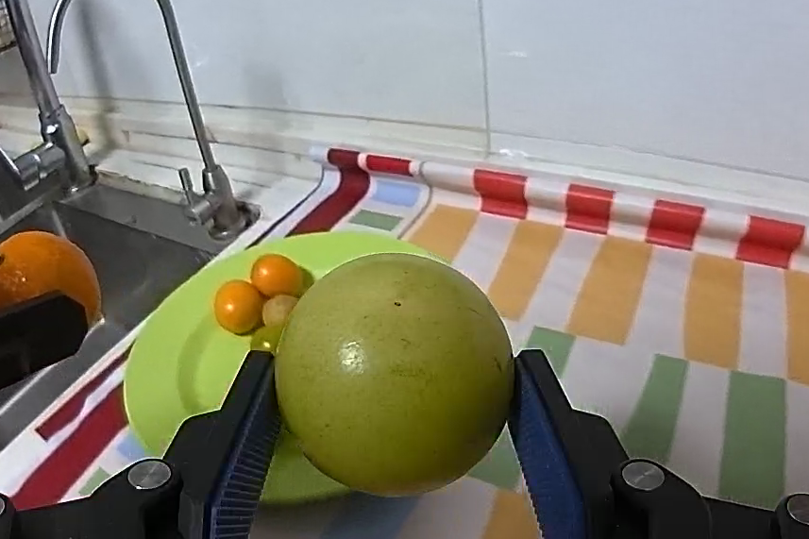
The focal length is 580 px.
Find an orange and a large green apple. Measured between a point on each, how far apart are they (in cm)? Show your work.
Orange: pixel (26, 266), depth ≈ 14.1 cm
Large green apple: pixel (394, 360), depth ≈ 9.4 cm
Gap in the image plane ≈ 10.4 cm
Depth gap = 14.1 − 9.4 = 4.7 cm
Straight-line distance = √(gap in the image plane² + depth gap²) = √(10.4² + 4.7²) = 11.4 cm
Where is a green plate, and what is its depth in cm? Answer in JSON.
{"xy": [184, 360], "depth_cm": 34.2}
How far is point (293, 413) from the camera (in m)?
0.10
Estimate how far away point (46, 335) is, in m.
0.13
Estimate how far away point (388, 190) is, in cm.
50.3
